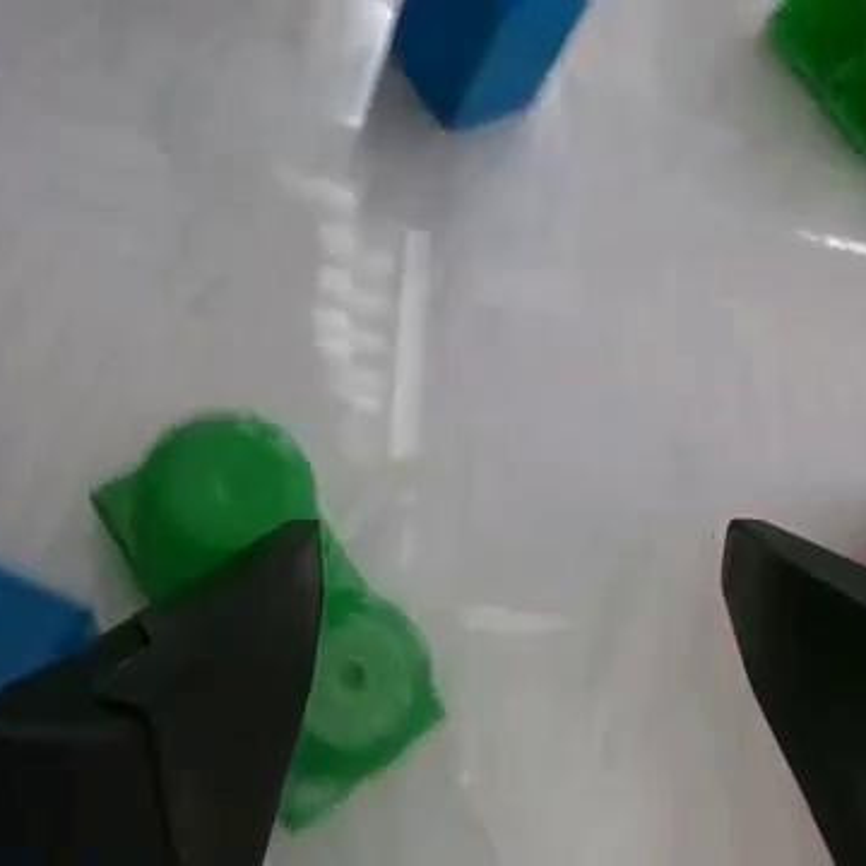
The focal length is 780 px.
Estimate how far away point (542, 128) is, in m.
0.216
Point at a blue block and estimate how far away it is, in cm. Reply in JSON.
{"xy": [475, 46], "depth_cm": 18.3}
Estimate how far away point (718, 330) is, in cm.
21.0
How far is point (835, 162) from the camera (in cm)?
25.3
